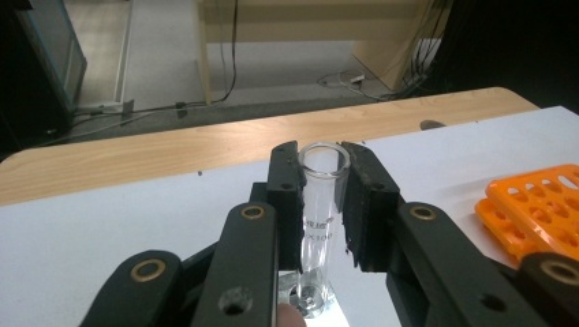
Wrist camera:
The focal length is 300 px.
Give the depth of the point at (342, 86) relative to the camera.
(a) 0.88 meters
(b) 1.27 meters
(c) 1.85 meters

c

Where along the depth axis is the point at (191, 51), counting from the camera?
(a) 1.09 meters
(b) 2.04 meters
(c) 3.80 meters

b

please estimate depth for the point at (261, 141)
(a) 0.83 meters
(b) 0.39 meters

b

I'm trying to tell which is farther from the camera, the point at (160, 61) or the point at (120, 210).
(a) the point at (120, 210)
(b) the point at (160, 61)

b

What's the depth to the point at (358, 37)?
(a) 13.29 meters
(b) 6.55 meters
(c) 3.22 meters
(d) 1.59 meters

d

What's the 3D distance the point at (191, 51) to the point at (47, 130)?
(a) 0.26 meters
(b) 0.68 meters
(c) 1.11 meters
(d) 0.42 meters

c

